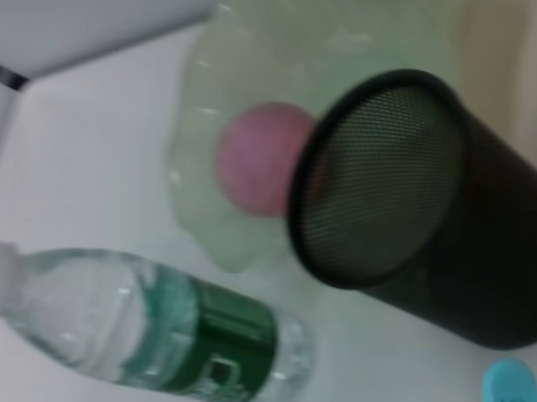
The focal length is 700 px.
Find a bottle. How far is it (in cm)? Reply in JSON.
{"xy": [123, 318], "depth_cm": 30.3}
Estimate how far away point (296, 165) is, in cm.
27.7
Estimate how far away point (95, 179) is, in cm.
62.2
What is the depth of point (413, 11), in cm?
40.2
